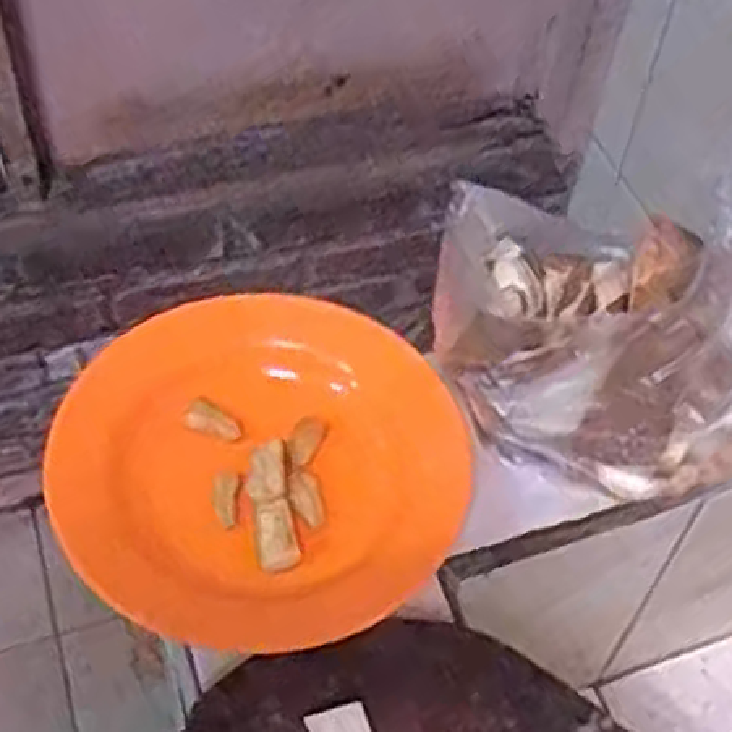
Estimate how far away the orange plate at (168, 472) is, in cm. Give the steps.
Edge pixels: (43, 472), (474, 472)
True span ≈ 22.2 cm
Apparent span = 474 - 43 = 431 px
Focal length ≈ 1090 px
Depth = focal length · true span / apparent span = 1090 · 22.2 / 431 = 56.1 cm
